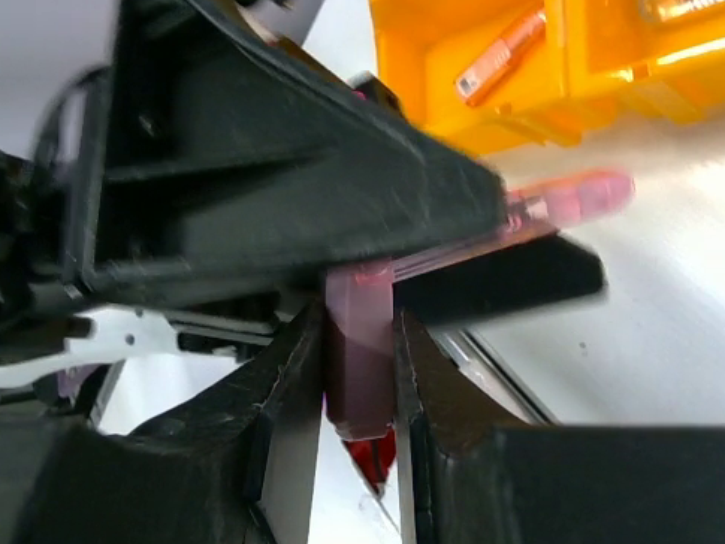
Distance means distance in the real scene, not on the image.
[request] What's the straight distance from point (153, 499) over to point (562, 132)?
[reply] ~13.1 inches
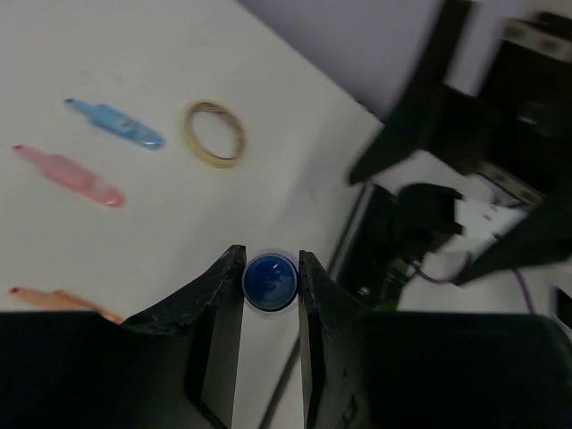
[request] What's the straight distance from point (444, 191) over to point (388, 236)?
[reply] ~3.7 inches
